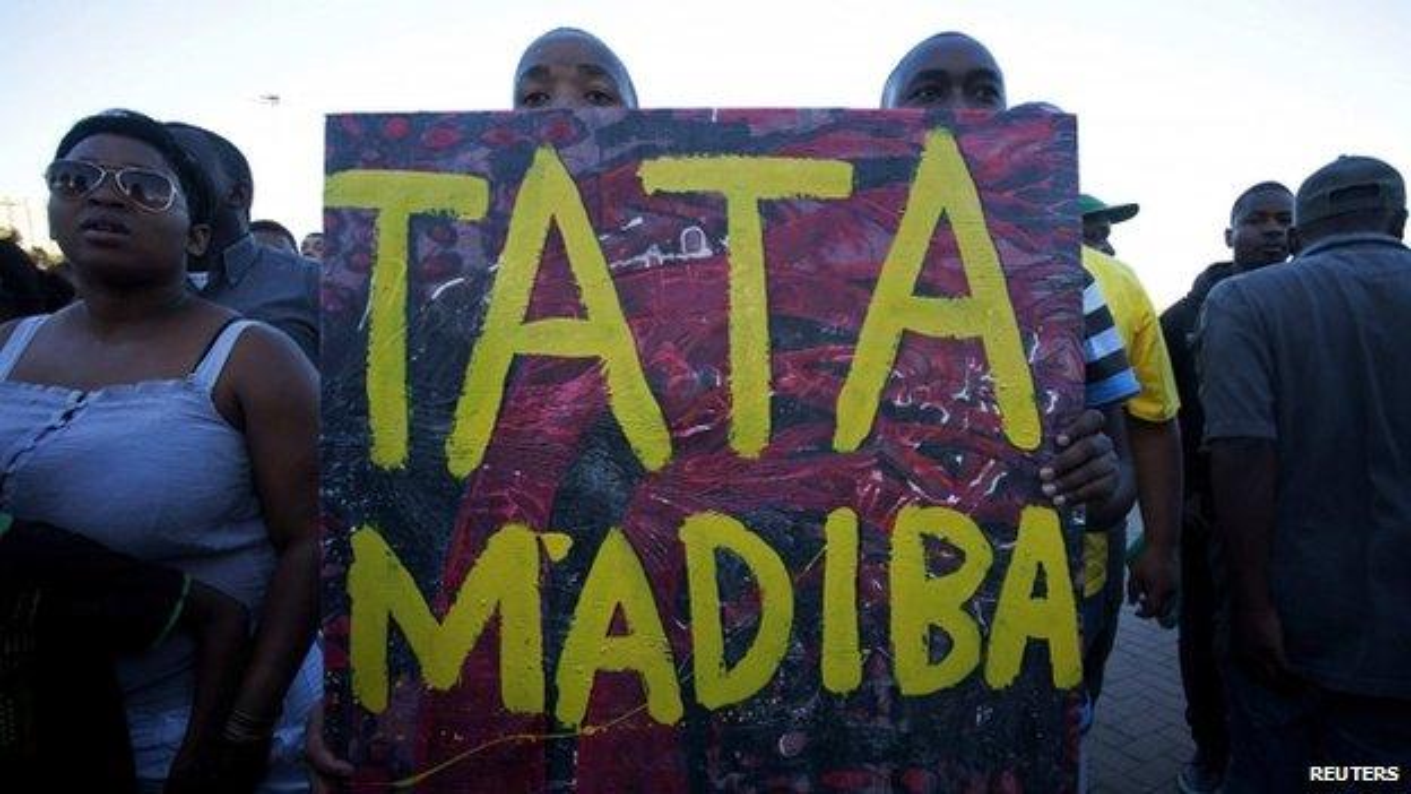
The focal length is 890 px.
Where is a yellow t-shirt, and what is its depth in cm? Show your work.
Location: (1147, 374)
Edge pixels: (1097, 591), (1134, 274)
Size in the image = sqrt((1134 - 1097)^2 + (591 - 274)^2) = 319 px
Real size ≈ 50.1 cm
Distance = focal length * real size / size in the image = 890 * 50.1 / 319 = 139.8 cm
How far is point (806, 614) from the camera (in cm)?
100.2
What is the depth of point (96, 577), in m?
0.97
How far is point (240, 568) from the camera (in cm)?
109.1
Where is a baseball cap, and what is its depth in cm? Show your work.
Location: (1348, 188)
Edge pixels: (1294, 200), (1400, 179)
Size in the image = sqrt((1400 - 1294)^2 + (200 - 179)^2) = 108 px
Real size ≈ 17.5 cm
Distance = focal length * real size / size in the image = 890 * 17.5 / 108 = 144.2 cm
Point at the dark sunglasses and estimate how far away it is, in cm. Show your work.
Location: (123, 177)
Edge pixels: (46, 173), (175, 193)
Size in the image = sqrt((175 - 46)^2 + (193 - 173)^2) = 131 px
Real size ≈ 16.1 cm
Distance = focal length * real size / size in the image = 890 * 16.1 / 131 = 109.4 cm
